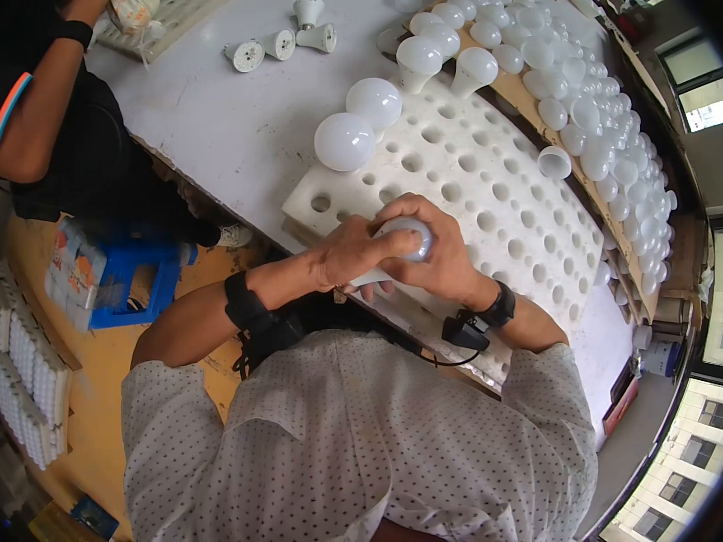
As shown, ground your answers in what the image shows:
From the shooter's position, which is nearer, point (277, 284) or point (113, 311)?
point (277, 284)

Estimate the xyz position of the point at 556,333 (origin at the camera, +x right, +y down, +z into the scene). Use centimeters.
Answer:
(26.4, 8.5, 30.0)

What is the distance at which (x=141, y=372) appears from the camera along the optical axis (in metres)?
0.188

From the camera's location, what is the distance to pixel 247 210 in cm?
38.8

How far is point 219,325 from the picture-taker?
23.9 cm

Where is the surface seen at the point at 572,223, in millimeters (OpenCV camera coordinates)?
(417, -91, 425)

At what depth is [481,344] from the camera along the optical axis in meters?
0.326

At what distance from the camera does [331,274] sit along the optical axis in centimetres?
25.8

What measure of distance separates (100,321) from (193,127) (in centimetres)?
61.6

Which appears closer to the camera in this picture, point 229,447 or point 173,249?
point 229,447

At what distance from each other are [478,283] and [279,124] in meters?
0.381

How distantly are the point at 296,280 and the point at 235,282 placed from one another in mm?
64

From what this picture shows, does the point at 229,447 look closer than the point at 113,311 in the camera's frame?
Yes

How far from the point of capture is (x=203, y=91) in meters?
0.370

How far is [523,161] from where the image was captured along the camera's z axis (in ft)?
1.319

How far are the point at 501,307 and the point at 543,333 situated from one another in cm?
8.8

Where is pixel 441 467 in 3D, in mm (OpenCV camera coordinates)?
(61, 148, 164)

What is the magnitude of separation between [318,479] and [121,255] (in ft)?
2.647

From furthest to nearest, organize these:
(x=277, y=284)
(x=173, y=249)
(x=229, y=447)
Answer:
(x=173, y=249), (x=277, y=284), (x=229, y=447)

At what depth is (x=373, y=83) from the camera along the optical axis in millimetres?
265

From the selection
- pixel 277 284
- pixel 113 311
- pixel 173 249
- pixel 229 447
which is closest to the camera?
pixel 229 447

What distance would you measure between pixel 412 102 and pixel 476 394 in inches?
16.29

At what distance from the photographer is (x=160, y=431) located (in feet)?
0.494
